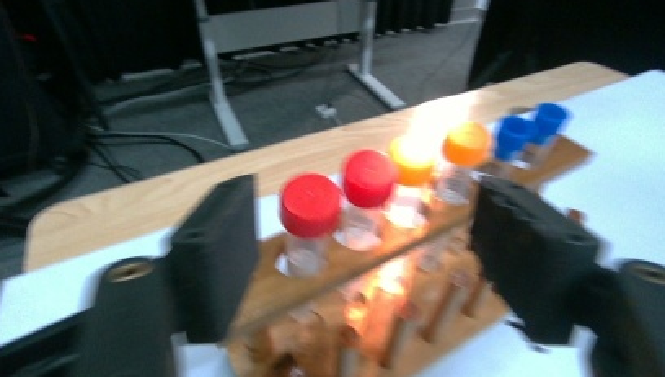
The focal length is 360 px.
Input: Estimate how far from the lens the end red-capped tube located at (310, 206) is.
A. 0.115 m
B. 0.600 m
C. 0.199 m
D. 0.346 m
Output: A
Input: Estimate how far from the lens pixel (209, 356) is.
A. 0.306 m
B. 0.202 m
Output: B
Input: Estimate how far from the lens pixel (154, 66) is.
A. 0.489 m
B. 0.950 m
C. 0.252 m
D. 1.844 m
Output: D
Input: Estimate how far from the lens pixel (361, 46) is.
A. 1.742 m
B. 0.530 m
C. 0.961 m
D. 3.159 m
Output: A
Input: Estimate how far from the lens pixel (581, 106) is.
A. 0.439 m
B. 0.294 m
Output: A
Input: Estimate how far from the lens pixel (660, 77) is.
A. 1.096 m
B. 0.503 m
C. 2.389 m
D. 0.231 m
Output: B
